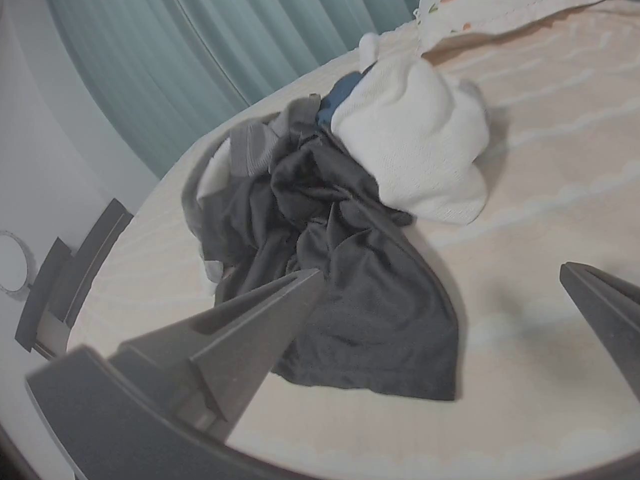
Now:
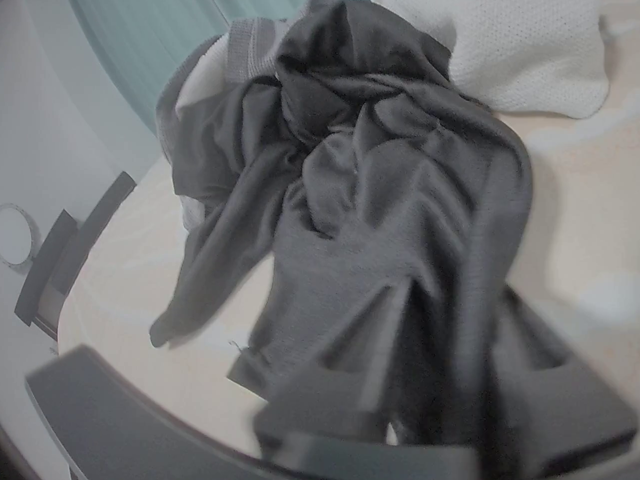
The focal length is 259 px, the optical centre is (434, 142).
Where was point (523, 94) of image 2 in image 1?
[425, 212]
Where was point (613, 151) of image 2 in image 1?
[470, 255]
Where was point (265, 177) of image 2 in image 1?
[272, 254]
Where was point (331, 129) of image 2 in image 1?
[312, 219]
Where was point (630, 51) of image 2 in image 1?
[514, 165]
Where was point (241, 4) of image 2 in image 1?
[226, 38]
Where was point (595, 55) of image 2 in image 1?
[467, 191]
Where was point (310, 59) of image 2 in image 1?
[294, 179]
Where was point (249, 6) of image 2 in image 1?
[233, 41]
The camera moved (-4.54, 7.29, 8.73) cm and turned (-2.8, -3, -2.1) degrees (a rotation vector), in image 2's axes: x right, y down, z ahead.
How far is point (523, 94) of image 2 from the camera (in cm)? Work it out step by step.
In image 1: (425, 212)
Lens distortion: small
With the camera's turn undone = (425, 212) rotated by (2.8, 3, 2.1) degrees = (436, 198)
Parallax in y = 198 - 94 = 104 px
Pixels from centre = 198 - 142 = 56 px
Depth = (focal length * move down - pixels from centre * move ahead) / parallax = (259 * 7.29 - 56 * 8.73) / 104 = (1888.11 - 488.88) / 104 = 1399.23 / 104 = 13.5 cm
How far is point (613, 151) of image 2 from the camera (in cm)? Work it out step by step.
In image 1: (470, 255)
Lens distortion: too large to triangulate
Depth ~ 10.0 cm
